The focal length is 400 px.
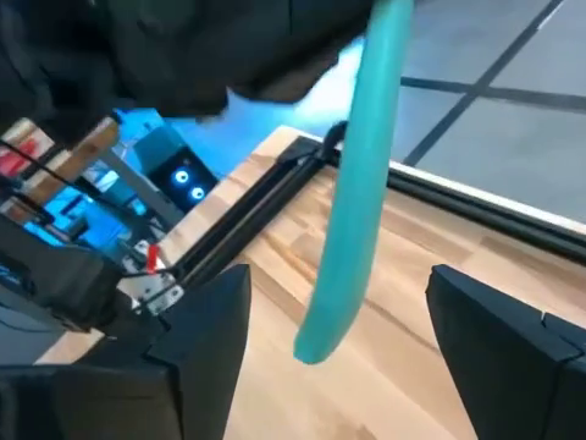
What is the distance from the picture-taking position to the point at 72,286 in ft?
1.54

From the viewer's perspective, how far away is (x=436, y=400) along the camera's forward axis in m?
0.33

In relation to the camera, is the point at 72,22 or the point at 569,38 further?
the point at 569,38

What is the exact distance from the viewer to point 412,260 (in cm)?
43.1

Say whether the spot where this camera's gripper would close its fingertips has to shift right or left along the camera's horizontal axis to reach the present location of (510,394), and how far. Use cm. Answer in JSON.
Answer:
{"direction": "right", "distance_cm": 2.5}

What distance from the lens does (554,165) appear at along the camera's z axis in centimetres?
142.8

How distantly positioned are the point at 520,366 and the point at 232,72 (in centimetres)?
9.2

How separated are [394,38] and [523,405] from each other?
0.08 metres

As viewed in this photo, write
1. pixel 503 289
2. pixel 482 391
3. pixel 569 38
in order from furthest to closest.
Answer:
pixel 569 38
pixel 503 289
pixel 482 391

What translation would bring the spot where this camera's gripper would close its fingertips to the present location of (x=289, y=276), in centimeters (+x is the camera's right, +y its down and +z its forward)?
(-1.8, 5.4, 39.9)

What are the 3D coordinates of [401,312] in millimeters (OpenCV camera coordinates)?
(110, 94, 398)

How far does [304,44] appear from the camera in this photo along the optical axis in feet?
0.34

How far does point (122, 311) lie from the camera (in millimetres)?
537

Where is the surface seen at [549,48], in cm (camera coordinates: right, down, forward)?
(124.4, -83.0, 184.7)

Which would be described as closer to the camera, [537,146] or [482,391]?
[482,391]

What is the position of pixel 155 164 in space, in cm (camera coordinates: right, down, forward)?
(-64.8, -26.4, 191.2)

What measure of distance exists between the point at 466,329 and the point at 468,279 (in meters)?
0.01

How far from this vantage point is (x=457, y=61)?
2160 mm

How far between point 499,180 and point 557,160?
20.9 cm

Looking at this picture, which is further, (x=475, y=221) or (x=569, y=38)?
(x=569, y=38)

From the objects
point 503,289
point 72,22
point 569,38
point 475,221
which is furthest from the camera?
point 569,38

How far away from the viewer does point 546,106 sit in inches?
64.23

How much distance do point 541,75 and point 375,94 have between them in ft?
6.94

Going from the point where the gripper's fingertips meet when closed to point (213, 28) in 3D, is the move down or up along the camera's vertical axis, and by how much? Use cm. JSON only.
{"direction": "up", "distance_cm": 6.7}

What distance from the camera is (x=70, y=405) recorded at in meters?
0.04

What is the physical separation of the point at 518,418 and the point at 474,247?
0.36m

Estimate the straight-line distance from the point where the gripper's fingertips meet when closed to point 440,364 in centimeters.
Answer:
28.7
